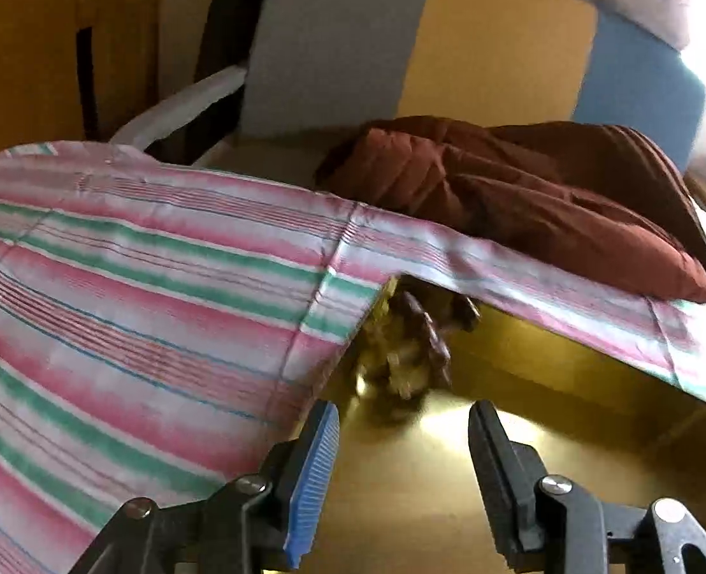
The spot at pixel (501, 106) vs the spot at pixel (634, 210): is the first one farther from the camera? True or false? true
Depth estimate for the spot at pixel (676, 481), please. 7.6 in
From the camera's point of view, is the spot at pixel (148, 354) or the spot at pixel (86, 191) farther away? the spot at pixel (86, 191)
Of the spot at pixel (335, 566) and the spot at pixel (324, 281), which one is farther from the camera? the spot at pixel (324, 281)
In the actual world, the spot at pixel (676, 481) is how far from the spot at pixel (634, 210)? 14.5 in
